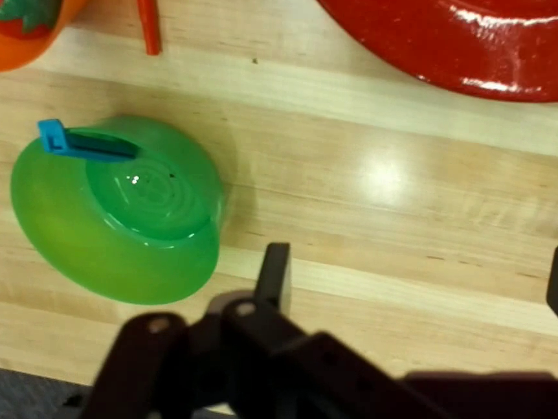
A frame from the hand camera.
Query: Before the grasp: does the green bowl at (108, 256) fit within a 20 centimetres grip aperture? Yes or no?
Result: Yes.
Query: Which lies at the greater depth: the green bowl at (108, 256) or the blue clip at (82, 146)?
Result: green bowl
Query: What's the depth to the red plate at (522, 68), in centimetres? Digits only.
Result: 21.7
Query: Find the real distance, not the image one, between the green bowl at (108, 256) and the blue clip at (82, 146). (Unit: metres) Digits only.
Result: 0.097
